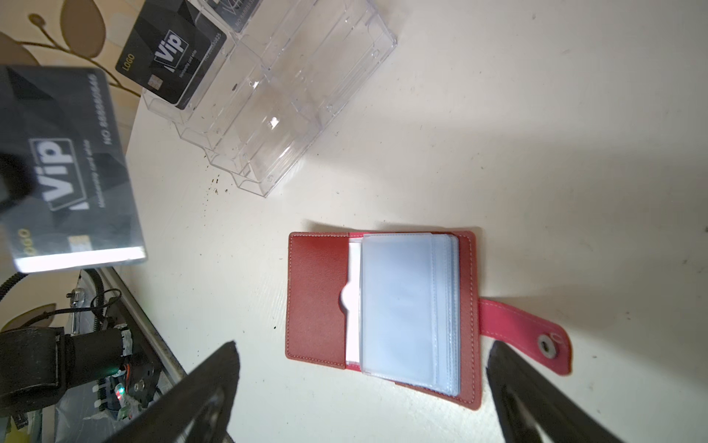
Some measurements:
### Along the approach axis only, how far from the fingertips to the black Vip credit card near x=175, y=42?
Around 7.9 in.

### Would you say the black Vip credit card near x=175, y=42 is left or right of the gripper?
Left.

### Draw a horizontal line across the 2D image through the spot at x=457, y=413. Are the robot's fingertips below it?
No.

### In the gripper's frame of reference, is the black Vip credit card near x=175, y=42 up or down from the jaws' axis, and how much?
Up by 4.7 in.

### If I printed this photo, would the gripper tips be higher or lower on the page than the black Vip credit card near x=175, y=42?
Lower.

